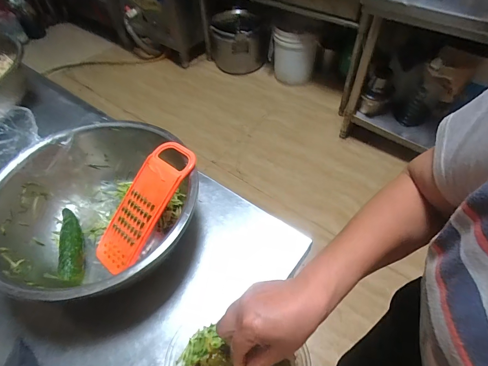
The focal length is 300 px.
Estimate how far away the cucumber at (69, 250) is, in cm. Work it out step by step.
Edges: (72, 212), (69, 282)
Real size ~ 12.2 cm
Size in pixels = sqrt((72 - 69)**2 + (282 - 212)**2) = 70 px
Distance = focal length * real size / size in pixels = 300 * 12.2 / 70 = 52.3 cm
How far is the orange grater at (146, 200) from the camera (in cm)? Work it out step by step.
Edges: (181, 145), (105, 268)
Real size ~ 24.4 cm
Size in pixels = sqrt((181 - 105)**2 + (268 - 145)**2) = 145 px
Distance = focal length * real size / size in pixels = 300 * 24.4 / 145 = 50.5 cm
